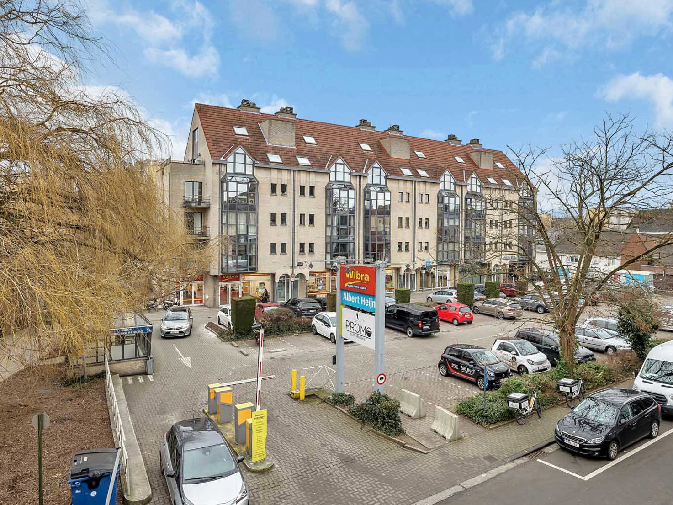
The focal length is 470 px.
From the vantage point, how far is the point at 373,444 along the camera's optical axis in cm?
1195

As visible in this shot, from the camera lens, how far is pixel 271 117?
37.5 m

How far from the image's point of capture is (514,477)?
10.2m

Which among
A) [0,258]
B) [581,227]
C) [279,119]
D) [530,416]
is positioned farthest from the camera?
[279,119]

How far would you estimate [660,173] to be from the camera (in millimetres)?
15148

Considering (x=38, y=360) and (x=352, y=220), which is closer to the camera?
(x=38, y=360)

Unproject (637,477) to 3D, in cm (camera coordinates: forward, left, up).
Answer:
(1007, -684, -512)

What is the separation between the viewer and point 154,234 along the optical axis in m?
12.6

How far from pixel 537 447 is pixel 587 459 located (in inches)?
47.0

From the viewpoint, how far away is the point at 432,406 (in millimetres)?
14745

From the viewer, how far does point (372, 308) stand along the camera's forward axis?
13.5 metres

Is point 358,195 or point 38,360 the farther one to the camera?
point 358,195

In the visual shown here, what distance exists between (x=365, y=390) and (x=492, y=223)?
7.75 meters

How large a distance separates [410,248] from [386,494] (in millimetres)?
34590

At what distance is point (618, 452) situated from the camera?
11285 millimetres

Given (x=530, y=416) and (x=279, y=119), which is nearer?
(x=530, y=416)

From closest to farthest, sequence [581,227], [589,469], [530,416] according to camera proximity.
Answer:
[589,469], [530,416], [581,227]

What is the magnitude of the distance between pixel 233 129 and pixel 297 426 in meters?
28.4

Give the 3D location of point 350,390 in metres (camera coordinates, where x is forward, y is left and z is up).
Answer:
(16.48, -0.53, -4.90)

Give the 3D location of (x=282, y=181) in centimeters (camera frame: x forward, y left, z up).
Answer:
(3607, 401, 540)

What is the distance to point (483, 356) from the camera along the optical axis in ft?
56.0

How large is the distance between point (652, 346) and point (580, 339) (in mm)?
3835

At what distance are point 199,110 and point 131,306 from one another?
2876 centimetres
